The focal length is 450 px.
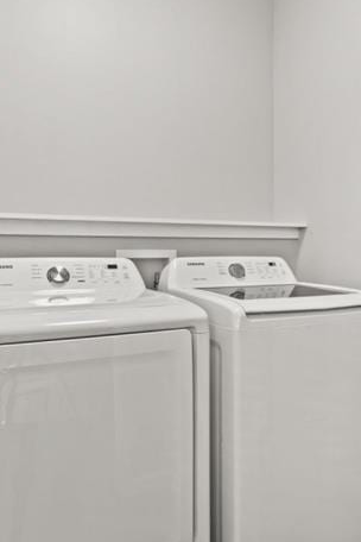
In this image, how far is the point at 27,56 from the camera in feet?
5.80

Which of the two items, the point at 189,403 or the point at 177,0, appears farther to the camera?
the point at 177,0

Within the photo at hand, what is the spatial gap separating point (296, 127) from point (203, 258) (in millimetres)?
861

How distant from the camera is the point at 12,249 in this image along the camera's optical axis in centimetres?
170

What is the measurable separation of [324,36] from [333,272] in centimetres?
105

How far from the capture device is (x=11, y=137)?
5.74ft

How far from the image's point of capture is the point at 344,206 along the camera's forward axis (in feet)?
6.18

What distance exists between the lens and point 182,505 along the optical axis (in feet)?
3.77

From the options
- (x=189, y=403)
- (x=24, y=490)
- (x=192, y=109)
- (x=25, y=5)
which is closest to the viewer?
(x=24, y=490)

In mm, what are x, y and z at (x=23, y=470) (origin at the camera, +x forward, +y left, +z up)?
(971, 323, -410)

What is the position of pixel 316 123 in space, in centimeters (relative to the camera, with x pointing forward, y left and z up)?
(202, -62, 68)

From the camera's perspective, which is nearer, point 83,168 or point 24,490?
point 24,490

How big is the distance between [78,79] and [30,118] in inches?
10.5

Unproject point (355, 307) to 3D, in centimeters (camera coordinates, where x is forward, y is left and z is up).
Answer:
(136, -54, -11)

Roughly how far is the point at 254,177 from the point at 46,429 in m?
1.64

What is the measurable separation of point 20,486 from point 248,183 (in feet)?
5.52

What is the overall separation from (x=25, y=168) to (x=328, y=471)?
1494 millimetres

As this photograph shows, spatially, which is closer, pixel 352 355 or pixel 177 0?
pixel 352 355

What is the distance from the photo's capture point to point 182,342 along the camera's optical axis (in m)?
1.14

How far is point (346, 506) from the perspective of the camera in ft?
4.42

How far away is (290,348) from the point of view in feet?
4.12

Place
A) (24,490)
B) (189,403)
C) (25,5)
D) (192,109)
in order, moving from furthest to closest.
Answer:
(192,109), (25,5), (189,403), (24,490)

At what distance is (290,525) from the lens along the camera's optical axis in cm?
126
